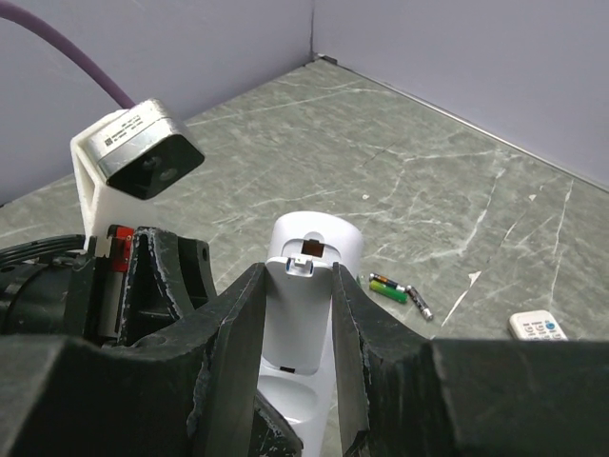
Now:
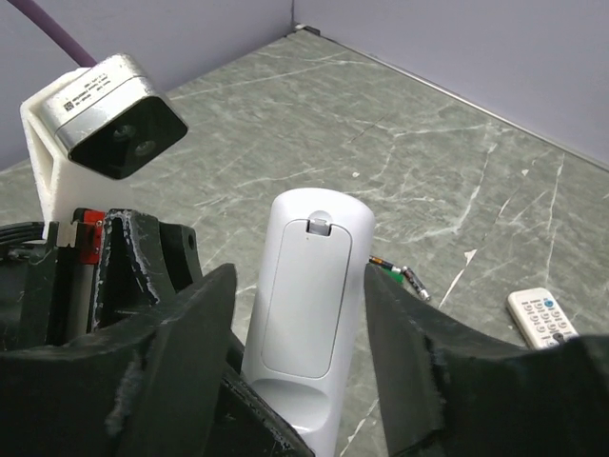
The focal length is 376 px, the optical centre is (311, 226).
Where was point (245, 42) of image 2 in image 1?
[265, 71]
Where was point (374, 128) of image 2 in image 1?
[385, 152]
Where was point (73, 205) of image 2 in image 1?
[108, 222]
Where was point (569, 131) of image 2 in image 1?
[578, 158]
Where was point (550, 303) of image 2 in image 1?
[551, 325]
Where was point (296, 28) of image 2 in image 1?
[314, 57]
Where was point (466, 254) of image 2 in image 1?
[470, 276]
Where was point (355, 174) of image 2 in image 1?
[365, 196]
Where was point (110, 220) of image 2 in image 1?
[138, 236]
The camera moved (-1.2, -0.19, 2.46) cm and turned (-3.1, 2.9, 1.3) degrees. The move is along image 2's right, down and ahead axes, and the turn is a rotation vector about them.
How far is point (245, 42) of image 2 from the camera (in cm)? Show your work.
Match in image 1: (265, 71)
Lens distortion: small
With the camera's turn undone = (265, 71) rotated by (3.1, -2.9, -1.3) degrees = (240, 47)
Disparity in x = 240 - 245 = -5 px, too small to triangulate
Estimated depth ≈ 71.8 cm
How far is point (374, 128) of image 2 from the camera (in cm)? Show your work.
Match in image 1: (385, 152)
Lens distortion: small
With the camera's turn undone = (385, 152) rotated by (3.1, -2.9, -1.3) degrees = (364, 130)
Disparity in x = 364 - 374 = -10 px
Pixels from centre = 364 - 311 = 53 px
Depth = (focal length * move right - pixels from centre * move ahead) / disparity = (376 * (-1.2) - 53 * 2.46) / (-10) = (-451.2 - 130.38) / (-10) = -581.58 / (-10) = 58.2 cm
